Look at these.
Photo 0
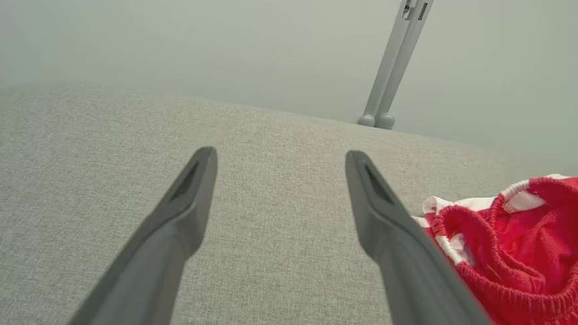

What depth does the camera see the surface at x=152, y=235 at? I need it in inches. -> 2.7 inches
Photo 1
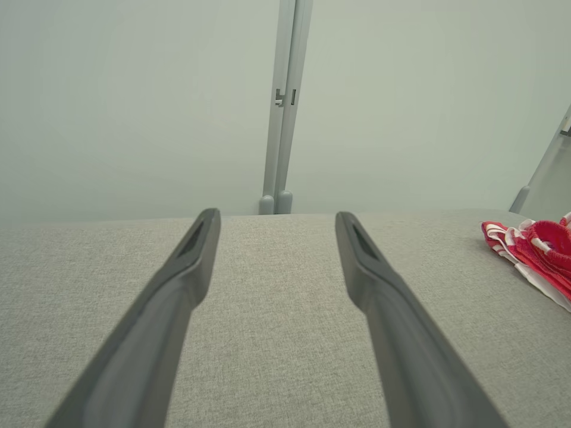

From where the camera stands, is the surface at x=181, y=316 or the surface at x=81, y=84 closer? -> The surface at x=181, y=316
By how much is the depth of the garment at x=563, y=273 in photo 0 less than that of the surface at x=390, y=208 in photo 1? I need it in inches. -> 27.6 inches
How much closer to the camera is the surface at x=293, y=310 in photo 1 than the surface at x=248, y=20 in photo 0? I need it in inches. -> 14.1 inches
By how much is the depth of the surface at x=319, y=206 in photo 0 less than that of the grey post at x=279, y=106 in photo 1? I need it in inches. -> 13.7 inches
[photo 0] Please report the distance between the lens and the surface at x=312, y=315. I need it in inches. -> 8.2 inches
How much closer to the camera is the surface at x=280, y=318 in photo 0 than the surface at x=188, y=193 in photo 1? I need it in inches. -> 18.3 inches
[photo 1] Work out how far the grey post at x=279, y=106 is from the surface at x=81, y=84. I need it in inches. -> 15.0 inches
